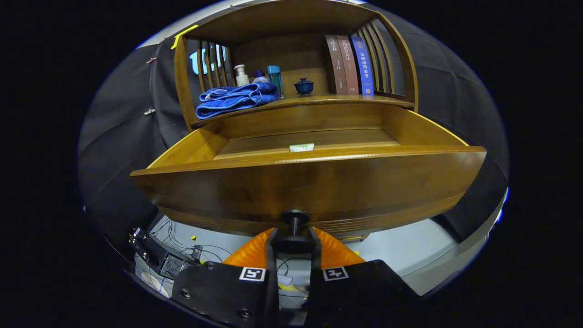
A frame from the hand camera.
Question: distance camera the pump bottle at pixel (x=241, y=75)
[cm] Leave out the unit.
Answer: 39.5

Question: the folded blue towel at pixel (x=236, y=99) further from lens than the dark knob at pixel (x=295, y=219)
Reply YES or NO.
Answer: YES

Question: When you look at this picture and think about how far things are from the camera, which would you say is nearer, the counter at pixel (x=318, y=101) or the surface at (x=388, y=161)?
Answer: surface at (x=388, y=161)

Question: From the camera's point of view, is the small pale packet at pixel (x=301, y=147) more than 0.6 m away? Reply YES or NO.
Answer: NO

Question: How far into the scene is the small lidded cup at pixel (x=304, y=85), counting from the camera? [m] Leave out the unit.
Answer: 0.420

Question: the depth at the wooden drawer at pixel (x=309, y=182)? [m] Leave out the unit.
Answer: 0.117

